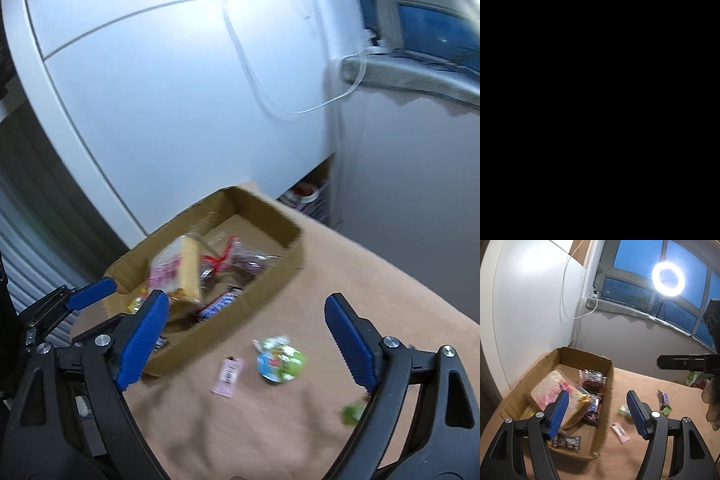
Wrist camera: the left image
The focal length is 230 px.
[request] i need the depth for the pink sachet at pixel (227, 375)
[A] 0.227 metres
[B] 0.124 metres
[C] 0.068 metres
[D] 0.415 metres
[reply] [A] 0.227 metres
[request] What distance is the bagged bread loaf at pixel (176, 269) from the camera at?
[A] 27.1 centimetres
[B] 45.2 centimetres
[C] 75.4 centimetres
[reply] [A] 27.1 centimetres
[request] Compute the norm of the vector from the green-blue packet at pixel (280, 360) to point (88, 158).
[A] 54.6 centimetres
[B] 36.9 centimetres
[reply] [B] 36.9 centimetres
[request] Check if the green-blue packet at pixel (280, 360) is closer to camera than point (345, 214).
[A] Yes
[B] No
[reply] [A] Yes
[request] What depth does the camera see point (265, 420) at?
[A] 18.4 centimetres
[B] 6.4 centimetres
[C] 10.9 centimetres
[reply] [A] 18.4 centimetres
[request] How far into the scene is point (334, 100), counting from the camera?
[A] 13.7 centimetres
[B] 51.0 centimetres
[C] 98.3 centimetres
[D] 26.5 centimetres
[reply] [B] 51.0 centimetres
